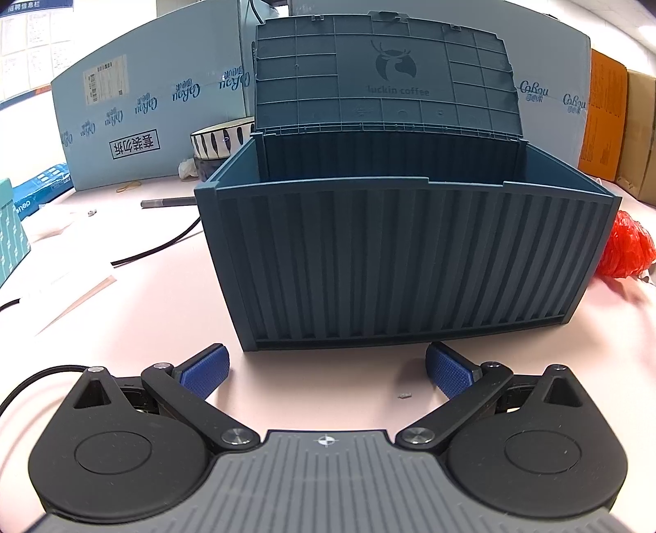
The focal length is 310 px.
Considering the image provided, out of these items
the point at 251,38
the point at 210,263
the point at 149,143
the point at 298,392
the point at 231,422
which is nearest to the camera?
the point at 231,422

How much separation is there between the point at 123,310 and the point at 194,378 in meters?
0.13

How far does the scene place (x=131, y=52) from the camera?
0.32 meters

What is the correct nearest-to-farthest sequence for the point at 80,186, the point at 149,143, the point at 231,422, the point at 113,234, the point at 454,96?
the point at 231,422 → the point at 454,96 → the point at 113,234 → the point at 149,143 → the point at 80,186

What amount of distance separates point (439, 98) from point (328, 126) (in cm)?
8.6

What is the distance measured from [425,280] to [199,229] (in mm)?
227

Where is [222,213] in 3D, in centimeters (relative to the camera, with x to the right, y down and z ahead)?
(-4.1, -2.4, 11.3)

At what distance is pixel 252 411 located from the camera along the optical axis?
132 millimetres

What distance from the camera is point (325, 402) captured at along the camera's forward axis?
5.34 inches

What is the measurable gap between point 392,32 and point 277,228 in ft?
0.62

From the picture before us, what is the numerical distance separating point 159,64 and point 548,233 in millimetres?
517

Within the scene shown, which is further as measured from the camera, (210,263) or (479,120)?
(210,263)

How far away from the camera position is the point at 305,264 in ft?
0.42

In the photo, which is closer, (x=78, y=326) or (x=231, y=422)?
(x=231, y=422)

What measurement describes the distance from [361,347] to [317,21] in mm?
231

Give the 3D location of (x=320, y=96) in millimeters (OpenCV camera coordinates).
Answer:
(-5, -123, 187)

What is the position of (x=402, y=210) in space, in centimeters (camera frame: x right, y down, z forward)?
(2.9, -2.5, 11.3)

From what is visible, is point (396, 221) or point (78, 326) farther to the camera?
point (78, 326)

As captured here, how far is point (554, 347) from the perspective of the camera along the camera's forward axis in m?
0.15

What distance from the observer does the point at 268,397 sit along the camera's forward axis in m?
0.14

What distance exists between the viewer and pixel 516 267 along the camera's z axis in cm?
13.1

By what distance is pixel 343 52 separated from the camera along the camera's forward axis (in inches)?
7.08

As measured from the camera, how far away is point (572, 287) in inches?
5.59
